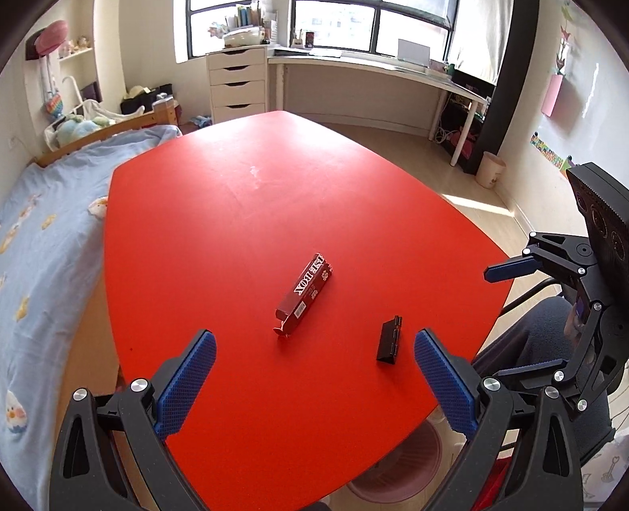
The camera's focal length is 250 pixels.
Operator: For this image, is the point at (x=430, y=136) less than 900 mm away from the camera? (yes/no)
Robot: no
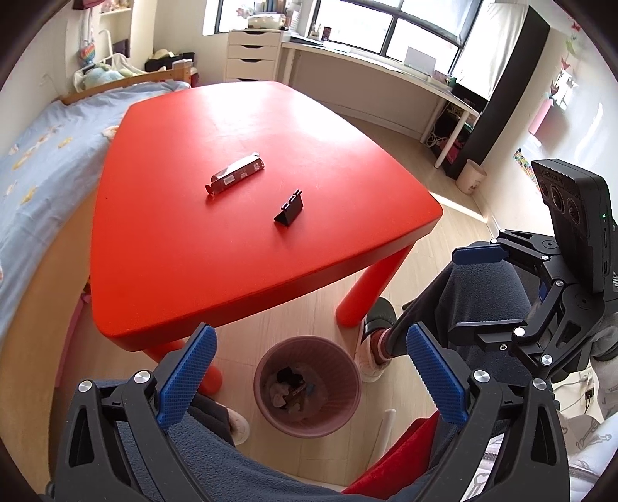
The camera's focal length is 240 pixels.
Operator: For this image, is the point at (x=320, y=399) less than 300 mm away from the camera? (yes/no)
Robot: no
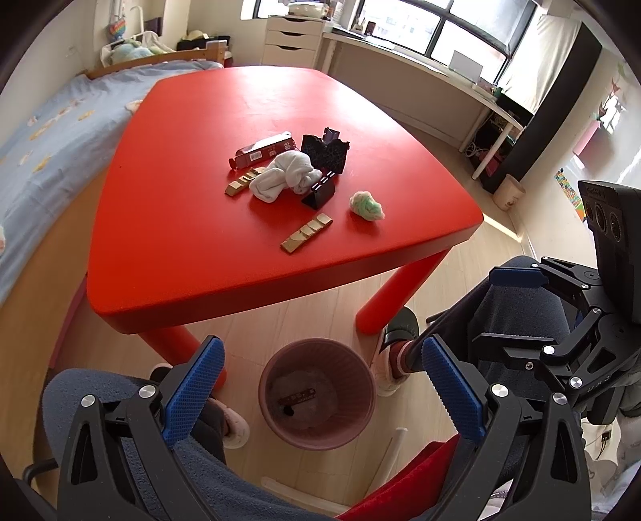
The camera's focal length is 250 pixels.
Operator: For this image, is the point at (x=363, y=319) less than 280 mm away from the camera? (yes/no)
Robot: no
